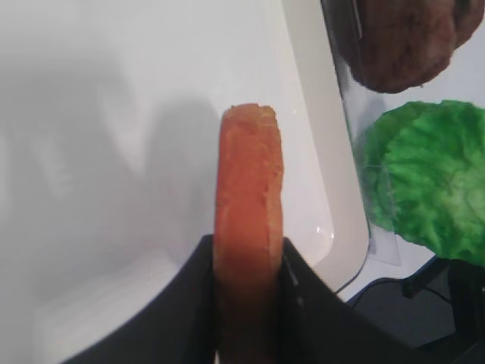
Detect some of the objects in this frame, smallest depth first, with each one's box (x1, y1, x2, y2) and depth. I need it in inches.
white tray: [0, 0, 368, 363], 7.0 in
green lettuce: [359, 101, 485, 265], 10.0 in

